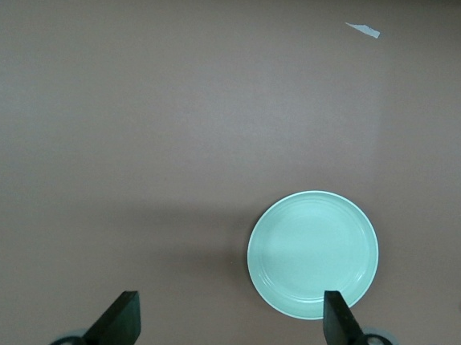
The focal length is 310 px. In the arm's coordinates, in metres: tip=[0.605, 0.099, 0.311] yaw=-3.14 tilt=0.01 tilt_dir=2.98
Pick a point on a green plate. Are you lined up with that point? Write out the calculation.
Green plate: pixel (312, 245)
Where the gripper would land: (243, 201)
Offset right in the image ~ 0.106 m
Offset up in the image ~ -0.070 m
Image right, in the arm's axes = (cos(yaw), sin(yaw)) = (cos(-3.14), sin(-3.14)) = (-1.000, -0.002)
Image up, in the arm's axes = (-sin(yaw), cos(yaw)) = (0.002, -1.000)
Move = offset right * image right + offset up * image up = 0.106 * (-1.000, -0.002) + (-0.070) * (0.002, -1.000) = (-0.106, 0.070) m
New position = tip + move = (0.605, 0.099) + (-0.106, 0.070) = (0.499, 0.169) m
Distance to move = sqrt((-0.106)**2 + 0.070**2) = 0.127 m
Lined up (within 0.02 m)? 0.127 >= 0.02, so no
